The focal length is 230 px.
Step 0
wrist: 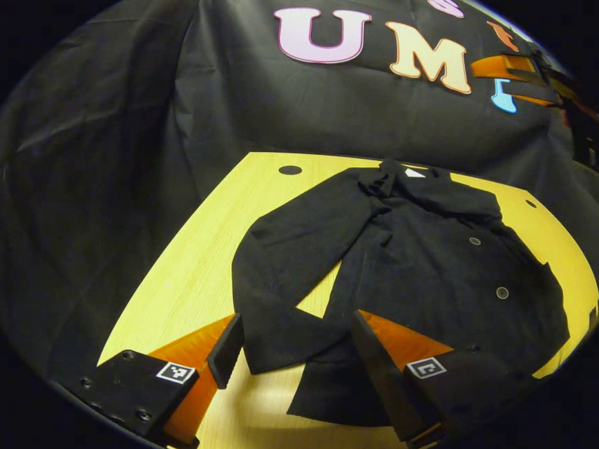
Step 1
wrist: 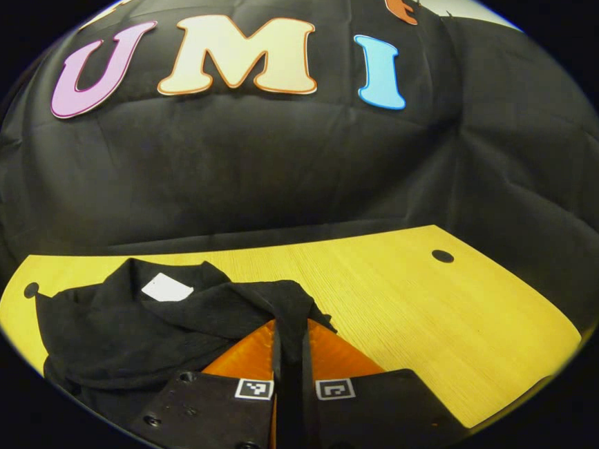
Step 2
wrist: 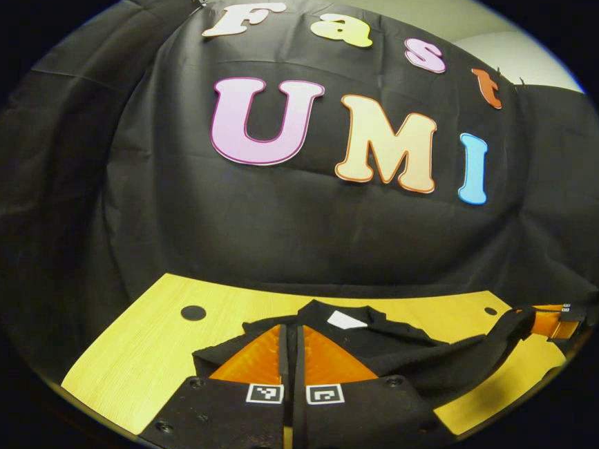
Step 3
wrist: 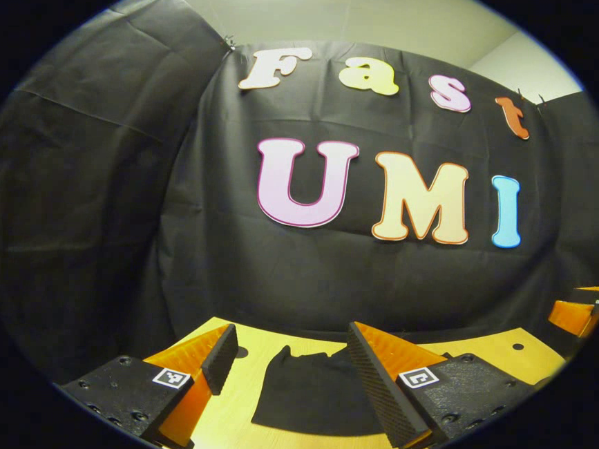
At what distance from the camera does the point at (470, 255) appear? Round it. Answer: 20 in
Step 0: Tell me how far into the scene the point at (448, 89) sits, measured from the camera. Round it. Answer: 18 in
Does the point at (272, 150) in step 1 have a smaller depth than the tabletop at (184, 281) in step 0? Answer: no
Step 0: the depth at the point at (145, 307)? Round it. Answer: 7 in
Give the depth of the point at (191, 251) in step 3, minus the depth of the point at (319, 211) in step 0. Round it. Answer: 14 in
